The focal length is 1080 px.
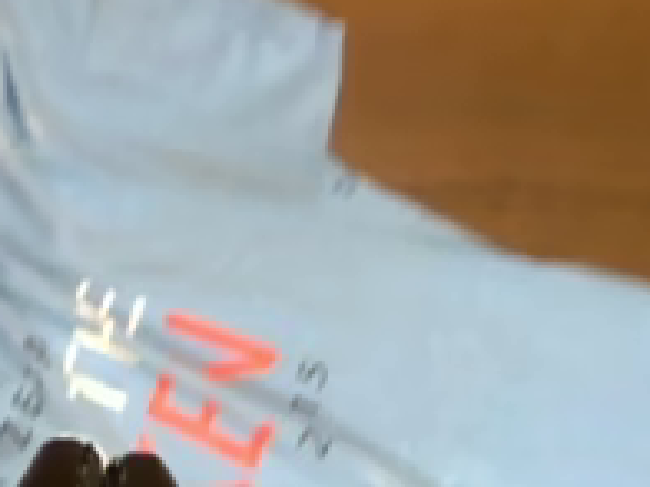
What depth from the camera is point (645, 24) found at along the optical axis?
0.674 m

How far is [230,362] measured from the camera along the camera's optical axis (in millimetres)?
522

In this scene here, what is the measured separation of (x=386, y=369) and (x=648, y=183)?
0.198 m

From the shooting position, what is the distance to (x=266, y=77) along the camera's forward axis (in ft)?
1.832

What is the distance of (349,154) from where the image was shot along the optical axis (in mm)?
578

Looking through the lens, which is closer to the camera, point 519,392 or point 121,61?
point 121,61

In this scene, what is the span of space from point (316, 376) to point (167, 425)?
3.07 inches

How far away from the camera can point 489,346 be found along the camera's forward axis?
22.69 inches

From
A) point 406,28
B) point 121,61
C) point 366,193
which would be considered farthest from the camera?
point 406,28

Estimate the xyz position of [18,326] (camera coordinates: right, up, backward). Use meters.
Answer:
(-0.140, -0.038, -0.484)

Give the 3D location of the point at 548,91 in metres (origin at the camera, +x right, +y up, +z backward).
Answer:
(0.122, 0.088, -0.636)

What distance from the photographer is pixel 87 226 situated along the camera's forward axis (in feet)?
1.677

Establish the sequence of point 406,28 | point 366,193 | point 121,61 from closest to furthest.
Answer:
point 121,61
point 366,193
point 406,28

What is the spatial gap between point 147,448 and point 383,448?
0.115m

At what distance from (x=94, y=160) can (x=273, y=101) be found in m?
0.100

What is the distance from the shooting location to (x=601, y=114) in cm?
64.5

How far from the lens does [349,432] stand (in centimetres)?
53.6

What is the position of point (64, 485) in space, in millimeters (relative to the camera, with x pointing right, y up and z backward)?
(-20, -18, -82)

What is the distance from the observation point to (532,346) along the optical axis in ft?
1.922

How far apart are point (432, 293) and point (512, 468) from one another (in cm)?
9.1

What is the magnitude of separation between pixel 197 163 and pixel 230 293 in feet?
0.219

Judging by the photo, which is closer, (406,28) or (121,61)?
(121,61)
